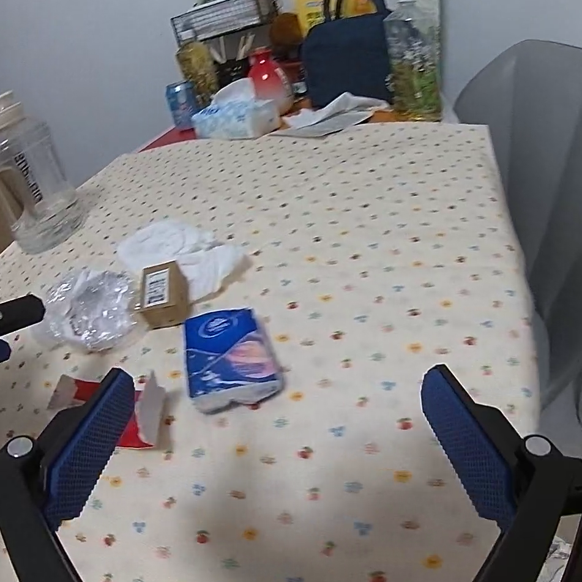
Measured horizontally, which is nearer the right border of the photo: the red wrapper or the bottle near 30,185?
Answer:
the red wrapper
From the camera's view, which side of the bottle near 30,185 should I push, left or right, to slide it toward the red wrapper?
Answer:
left
Does the bottle near 30,185 fall short of being as far from the camera as the red wrapper?
Answer:
no
If you cut the picture in two and binned the half without the part of the brown box near 162,293, which half, left or right, did you bin?
Answer:
right
Which direction should the blue tissue pack be pushed, away from the camera or toward the camera, so it ends up the same distance from the lens as the bottle near 30,185?
Answer:
away from the camera
